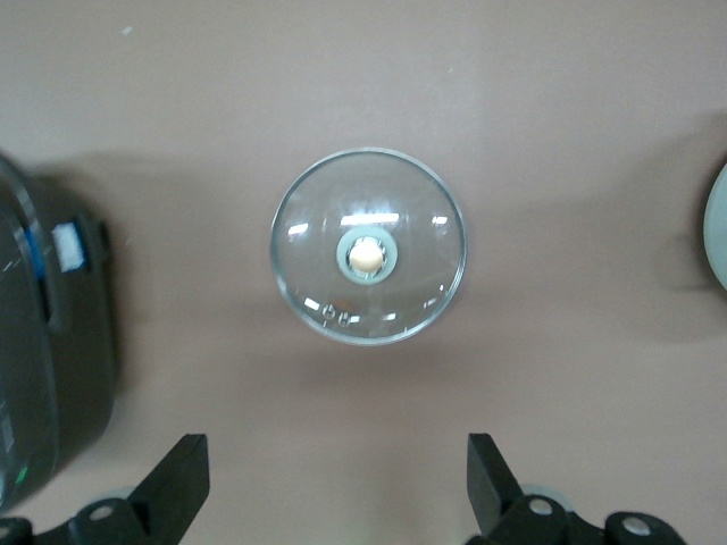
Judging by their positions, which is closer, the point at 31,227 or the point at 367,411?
the point at 31,227

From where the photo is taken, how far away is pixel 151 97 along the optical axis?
1.701 ft

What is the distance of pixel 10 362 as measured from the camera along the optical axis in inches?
15.57

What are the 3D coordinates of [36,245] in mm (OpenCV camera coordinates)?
(-310, -30, 409)

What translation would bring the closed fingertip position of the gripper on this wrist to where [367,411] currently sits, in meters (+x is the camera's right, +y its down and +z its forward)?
(0.011, 0.115, 0.418)

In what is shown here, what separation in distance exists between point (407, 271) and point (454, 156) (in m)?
0.15

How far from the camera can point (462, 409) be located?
57.8 cm

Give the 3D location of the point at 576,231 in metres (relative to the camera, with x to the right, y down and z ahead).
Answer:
(0.254, -0.056, 0.532)

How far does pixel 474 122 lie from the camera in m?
0.51

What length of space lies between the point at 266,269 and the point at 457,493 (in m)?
0.40

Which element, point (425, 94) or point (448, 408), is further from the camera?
point (448, 408)

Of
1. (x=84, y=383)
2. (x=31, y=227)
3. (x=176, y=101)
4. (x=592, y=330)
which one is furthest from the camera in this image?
(x=592, y=330)

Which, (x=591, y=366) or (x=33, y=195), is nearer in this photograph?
(x=33, y=195)

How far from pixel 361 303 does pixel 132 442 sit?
0.37 meters

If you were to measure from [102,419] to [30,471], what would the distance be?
99 millimetres

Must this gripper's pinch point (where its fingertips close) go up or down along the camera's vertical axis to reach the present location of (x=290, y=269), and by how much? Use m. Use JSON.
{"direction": "up", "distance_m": 0.072}

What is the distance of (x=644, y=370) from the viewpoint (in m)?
0.56

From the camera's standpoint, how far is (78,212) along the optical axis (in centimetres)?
49.1

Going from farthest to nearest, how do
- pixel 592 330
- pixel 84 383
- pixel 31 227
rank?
pixel 592 330
pixel 84 383
pixel 31 227

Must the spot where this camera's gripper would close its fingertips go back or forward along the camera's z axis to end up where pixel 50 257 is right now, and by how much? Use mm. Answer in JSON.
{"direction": "forward", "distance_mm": 251}

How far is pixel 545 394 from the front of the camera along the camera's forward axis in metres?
0.57

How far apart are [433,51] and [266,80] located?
7.70 inches

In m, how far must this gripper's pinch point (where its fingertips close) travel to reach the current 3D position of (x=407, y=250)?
0.40

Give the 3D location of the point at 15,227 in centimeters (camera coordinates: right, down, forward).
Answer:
(-32.3, -4.6, 40.0)

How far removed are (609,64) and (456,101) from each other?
0.583 feet

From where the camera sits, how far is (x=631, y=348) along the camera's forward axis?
556 mm

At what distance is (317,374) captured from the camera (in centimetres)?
57.5
